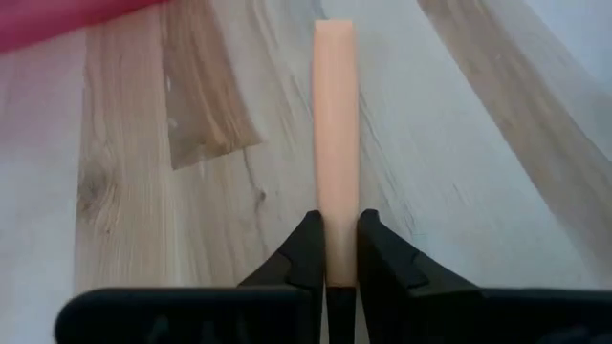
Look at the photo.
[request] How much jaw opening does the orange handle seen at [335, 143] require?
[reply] Roughly 1.5 centimetres.
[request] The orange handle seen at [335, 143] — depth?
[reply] Roughly 10.6 centimetres.
